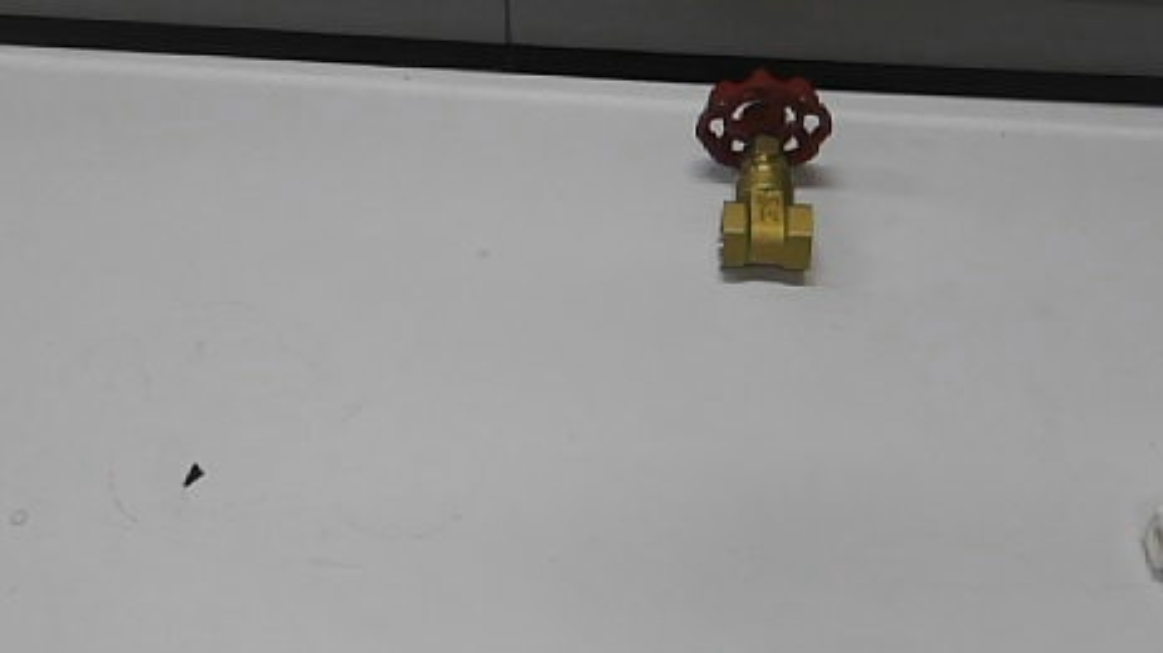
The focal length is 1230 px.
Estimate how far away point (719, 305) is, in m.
0.458
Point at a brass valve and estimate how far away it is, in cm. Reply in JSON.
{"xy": [764, 124], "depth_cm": 48.1}
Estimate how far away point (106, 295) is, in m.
0.442
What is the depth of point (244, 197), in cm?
47.9
